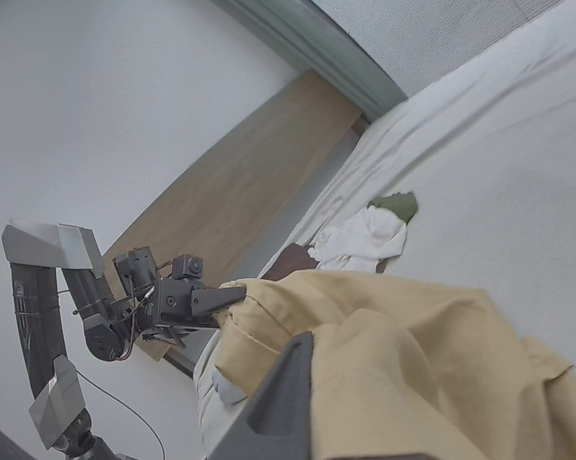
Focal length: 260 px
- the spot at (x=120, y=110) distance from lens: 94.2 centimeters
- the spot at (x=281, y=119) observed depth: 113.5 centimeters
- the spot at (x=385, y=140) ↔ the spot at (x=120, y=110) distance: 112.1 centimeters
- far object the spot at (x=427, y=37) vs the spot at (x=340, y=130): The spot at (x=340, y=130)
